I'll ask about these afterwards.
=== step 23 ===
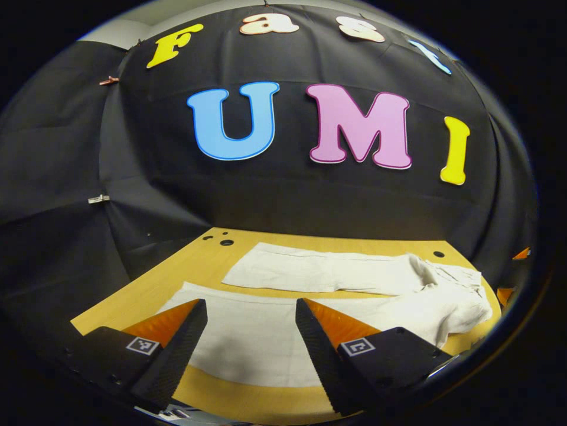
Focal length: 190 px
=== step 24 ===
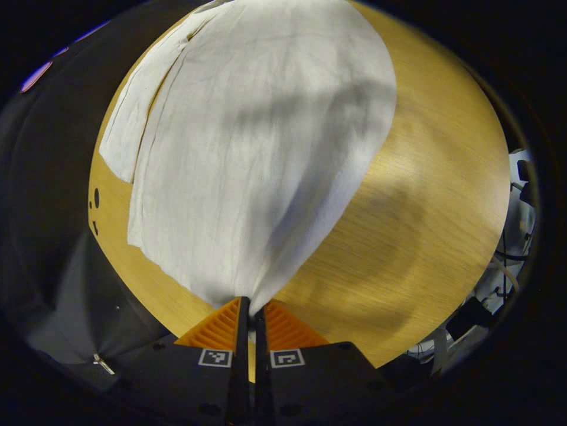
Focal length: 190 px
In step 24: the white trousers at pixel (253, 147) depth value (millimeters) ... 117
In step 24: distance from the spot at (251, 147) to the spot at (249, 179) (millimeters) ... 24
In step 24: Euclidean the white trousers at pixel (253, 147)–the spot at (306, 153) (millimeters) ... 36
